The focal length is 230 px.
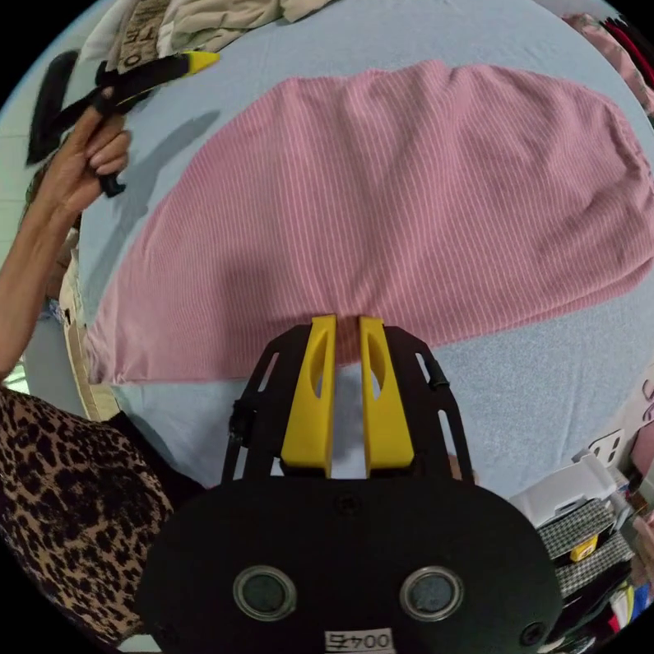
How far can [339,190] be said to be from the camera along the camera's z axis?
155 millimetres

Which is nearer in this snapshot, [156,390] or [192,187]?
[192,187]

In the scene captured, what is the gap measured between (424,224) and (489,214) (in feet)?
0.17

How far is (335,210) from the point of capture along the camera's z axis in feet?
0.53

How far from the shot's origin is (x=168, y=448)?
33.8 cm

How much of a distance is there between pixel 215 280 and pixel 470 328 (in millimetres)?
240

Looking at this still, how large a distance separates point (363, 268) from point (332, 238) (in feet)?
0.11

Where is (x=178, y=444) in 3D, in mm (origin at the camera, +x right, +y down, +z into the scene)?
(-259, 197, 319)

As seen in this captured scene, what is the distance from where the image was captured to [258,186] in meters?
0.18

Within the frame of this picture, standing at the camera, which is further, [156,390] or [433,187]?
[156,390]

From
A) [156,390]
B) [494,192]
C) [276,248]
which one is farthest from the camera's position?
[156,390]

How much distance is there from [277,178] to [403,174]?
0.337 ft

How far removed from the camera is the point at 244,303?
209 mm

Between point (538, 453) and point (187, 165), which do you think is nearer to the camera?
point (538, 453)

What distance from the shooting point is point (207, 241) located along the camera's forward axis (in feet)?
0.70

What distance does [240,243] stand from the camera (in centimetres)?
19.9

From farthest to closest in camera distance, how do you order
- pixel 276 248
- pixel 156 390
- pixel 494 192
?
pixel 156 390
pixel 276 248
pixel 494 192

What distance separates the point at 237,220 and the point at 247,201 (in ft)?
0.06

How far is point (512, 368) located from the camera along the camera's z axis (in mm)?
155

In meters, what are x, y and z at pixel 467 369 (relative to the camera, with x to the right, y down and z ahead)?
(0.119, 0.037, 0.169)

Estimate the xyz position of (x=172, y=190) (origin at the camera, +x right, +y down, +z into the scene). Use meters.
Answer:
(-0.191, -0.163, 0.214)

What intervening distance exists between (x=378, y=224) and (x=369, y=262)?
0.091 feet

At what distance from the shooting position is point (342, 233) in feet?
0.53
